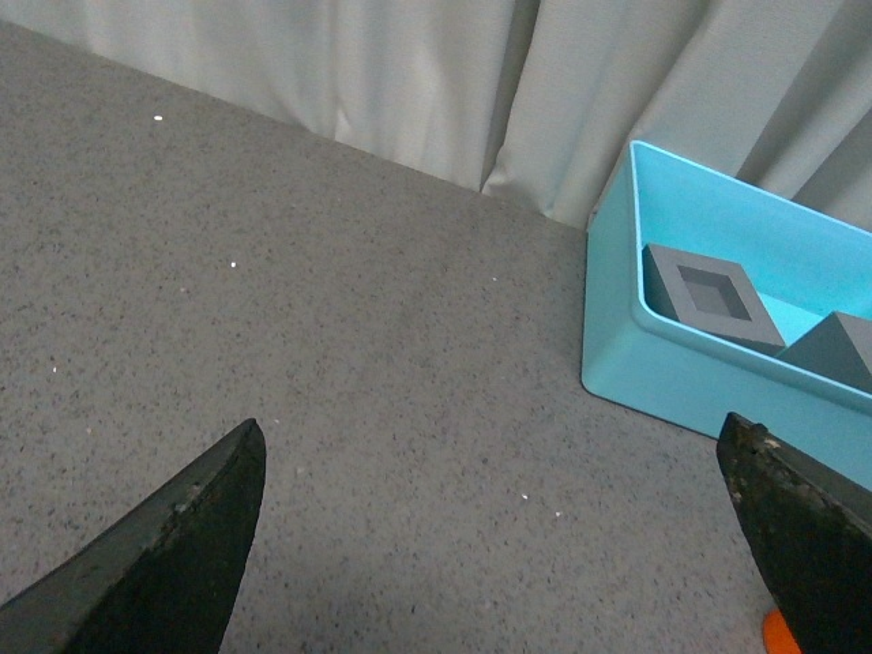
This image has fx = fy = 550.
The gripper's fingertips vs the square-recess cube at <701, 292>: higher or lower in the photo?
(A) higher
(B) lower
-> B
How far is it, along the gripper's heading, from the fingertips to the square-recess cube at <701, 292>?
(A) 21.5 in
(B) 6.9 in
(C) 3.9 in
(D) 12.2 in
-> D
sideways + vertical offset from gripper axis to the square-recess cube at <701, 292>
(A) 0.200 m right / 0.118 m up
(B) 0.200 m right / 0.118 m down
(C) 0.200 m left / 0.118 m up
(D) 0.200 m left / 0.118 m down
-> B
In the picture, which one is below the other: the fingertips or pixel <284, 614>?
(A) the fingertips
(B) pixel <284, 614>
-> B
